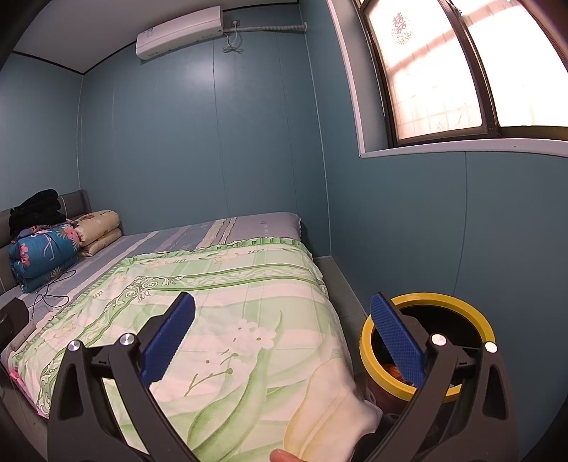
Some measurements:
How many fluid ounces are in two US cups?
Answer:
16 fluid ounces
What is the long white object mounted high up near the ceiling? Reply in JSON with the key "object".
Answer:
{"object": "air conditioner"}
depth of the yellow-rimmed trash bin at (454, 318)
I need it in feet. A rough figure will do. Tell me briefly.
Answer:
I'd estimate 1 foot.
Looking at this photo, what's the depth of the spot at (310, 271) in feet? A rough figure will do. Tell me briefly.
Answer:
Somewhere near 2 feet.
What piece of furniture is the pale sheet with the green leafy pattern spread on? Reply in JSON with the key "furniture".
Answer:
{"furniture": "bed"}
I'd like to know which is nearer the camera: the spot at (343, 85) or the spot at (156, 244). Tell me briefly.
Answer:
The spot at (343, 85) is the nearer one.
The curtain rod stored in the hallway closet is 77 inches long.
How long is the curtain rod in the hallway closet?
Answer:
77 inches
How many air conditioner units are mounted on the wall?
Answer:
just one
